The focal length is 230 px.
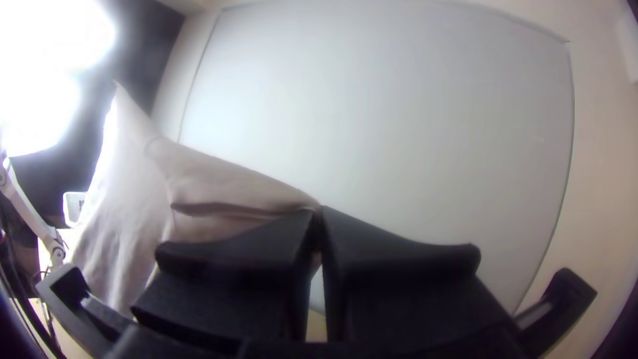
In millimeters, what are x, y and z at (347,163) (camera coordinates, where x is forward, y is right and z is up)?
(746, 92, -37)

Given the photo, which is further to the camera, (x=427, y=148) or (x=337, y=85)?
(x=337, y=85)

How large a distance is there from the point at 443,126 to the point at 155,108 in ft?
5.852

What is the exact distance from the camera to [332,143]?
772 millimetres

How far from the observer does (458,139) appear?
1.989 feet

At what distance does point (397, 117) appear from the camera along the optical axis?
0.688m

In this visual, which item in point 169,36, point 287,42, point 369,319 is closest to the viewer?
point 369,319

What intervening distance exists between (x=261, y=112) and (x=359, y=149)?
0.437 meters

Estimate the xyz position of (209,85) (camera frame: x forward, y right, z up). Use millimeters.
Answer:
(1081, -586, 357)

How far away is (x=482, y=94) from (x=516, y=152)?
216 millimetres

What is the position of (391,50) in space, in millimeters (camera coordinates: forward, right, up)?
(705, 246, 350)

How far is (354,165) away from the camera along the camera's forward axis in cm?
73.6

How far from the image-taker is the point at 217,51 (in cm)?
108.7

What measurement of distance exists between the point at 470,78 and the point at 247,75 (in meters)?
0.905

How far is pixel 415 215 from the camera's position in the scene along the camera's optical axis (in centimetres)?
64.7

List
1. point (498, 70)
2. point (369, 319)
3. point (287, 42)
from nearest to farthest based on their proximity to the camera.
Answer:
1. point (369, 319)
2. point (498, 70)
3. point (287, 42)

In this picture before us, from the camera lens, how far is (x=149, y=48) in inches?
49.04

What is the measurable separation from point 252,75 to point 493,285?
1.278 meters

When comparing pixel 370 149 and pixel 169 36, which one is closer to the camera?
pixel 370 149

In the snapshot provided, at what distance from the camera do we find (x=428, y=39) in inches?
25.62

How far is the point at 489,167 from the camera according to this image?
1.833ft

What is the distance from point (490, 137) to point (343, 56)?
57.6 cm

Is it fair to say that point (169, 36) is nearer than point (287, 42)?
No
